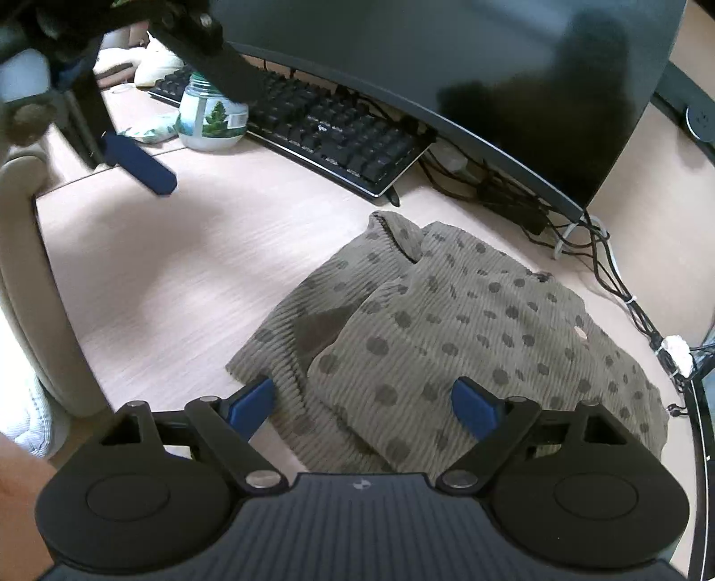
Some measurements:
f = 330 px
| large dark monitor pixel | column 447, row 67 |
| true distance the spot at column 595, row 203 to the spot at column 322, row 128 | 386 millimetres |
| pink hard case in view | N |
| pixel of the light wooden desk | column 179, row 250 |
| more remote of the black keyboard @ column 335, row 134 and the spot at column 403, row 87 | The black keyboard @ column 335, row 134 |
